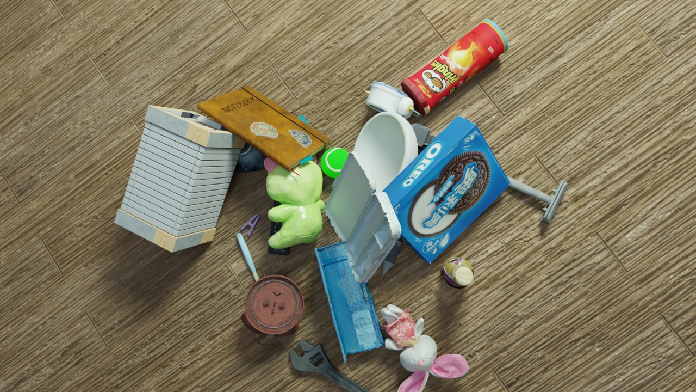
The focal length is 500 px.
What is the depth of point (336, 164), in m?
1.02
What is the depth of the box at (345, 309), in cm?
100.5
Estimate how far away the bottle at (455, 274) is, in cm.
95.7
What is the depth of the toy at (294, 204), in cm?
101.9
